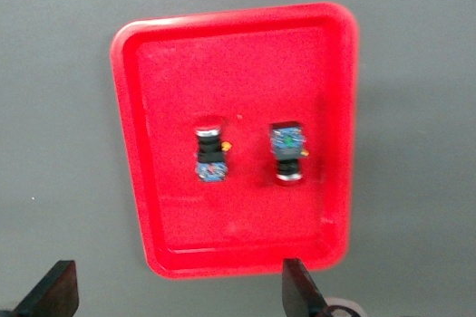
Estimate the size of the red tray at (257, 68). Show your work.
Physical size ≈ 33.5 cm
Opposite edges: (231, 11), (254, 272)
Apparent size = √((254 − 231)² + (272 − 11)²) = 262 px
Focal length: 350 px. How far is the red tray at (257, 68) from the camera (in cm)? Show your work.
Distance = focal length × physical size / apparent size = 350 × 33.5 / 262 = 44.8 cm
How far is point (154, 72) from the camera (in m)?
0.41
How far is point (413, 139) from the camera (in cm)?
43.6
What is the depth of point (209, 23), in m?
0.38
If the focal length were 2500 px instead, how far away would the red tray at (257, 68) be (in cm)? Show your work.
Distance = focal length × physical size / apparent size = 2500 × 33.5 / 262 = 319.7 cm
